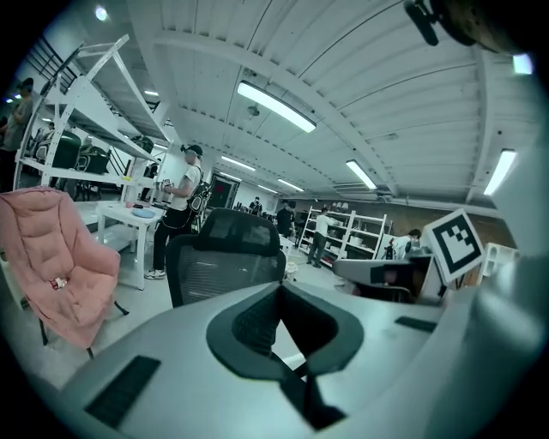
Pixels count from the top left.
> Is the point at 229,127 nearer the camera than the point at 276,200, or is it the reverse?
The point at 229,127 is closer.
> 4 metres: is the point at 220,113 farther than that from the camera?
No
> Depth estimate for the point at 365,217, please.
Roughly 3.18 metres.
> The point at 289,177 is it farther from camera than the point at 389,196?
Yes
> Let me know the depth of the point at 286,243.
I'd say 2.12 metres.
> Measure the point at 389,196 to the point at 365,217, straight line.
Best guess: 0.87 metres.
